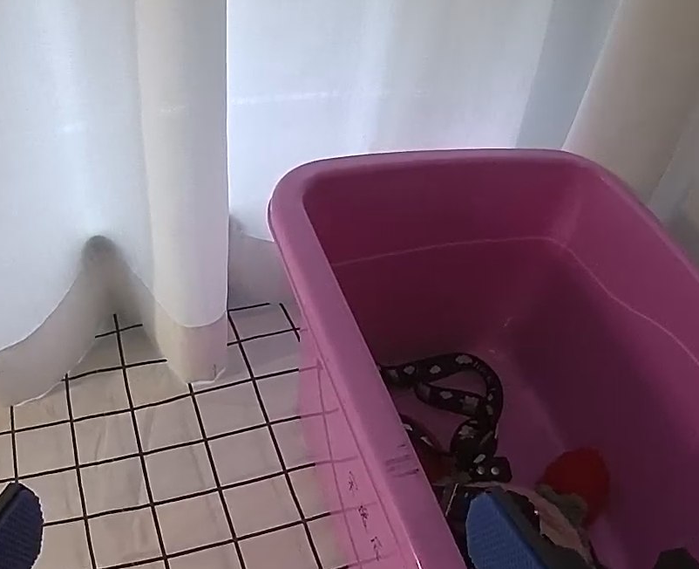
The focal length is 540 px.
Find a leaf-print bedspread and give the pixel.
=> not in view
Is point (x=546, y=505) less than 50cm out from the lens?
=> yes
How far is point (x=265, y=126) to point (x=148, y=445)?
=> 22.8cm
